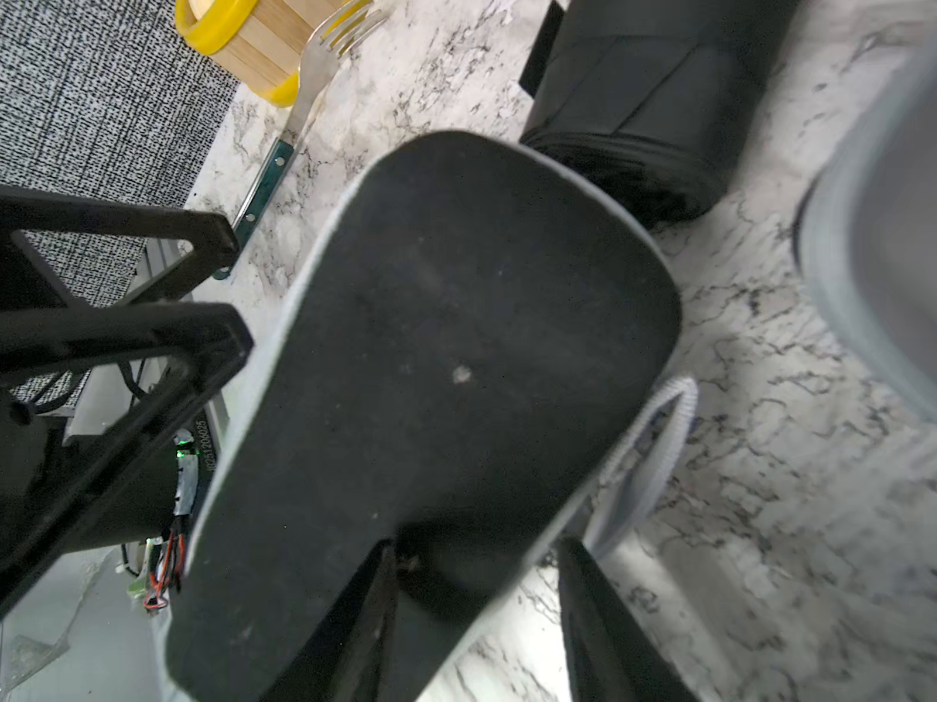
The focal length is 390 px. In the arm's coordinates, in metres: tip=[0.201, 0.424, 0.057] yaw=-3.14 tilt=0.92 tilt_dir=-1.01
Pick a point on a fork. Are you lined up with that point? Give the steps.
Fork: at (346, 33)
Spot straight below the gripper: (480, 564)
Gap right in the image ≈ -0.137 m
Gap up in the image ≈ 0.287 m
Image right, in the arm's axes = (cos(yaw), sin(yaw)) = (cos(-3.14), sin(-3.14)) = (-1.000, -0.002)
Image up, in the arm's axes = (-sin(yaw), cos(yaw)) = (0.002, -1.000)
Move = gap right × image right + gap up × image up = -0.137 × (-1.000, -0.002) + 0.287 × (0.002, -1.000) = (0.138, -0.287) m
Goal = tip + move = (0.201, 0.424) + (0.138, -0.287) = (0.339, 0.137) m
Length of the move = √(0.138² + (-0.287)²) = 0.318 m
Lined up (within 0.02 m)? 0.318 ≥ 0.02, so no
